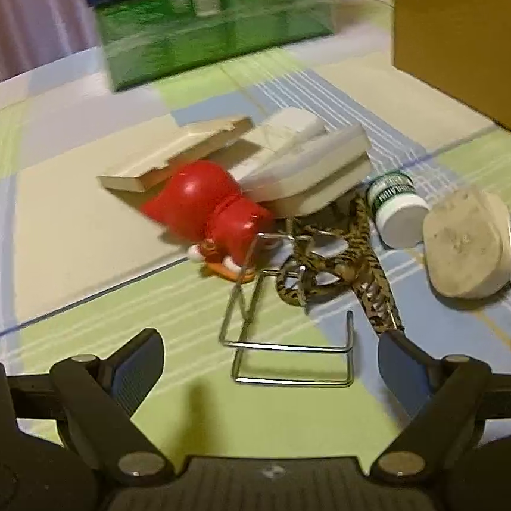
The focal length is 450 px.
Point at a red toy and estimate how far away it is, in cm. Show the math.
Location: (201, 203)
Edges: (189, 240), (236, 182)
Apparent span = √((236 − 189)² + (240 − 182)²) = 75 px
Physical span ≈ 4.0 cm
Depth = focal length × physical span ÷ apparent span = 450 × 4.0 ÷ 75 = 24.0 cm
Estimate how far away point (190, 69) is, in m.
0.441
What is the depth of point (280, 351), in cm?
20.0
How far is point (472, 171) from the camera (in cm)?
28.5
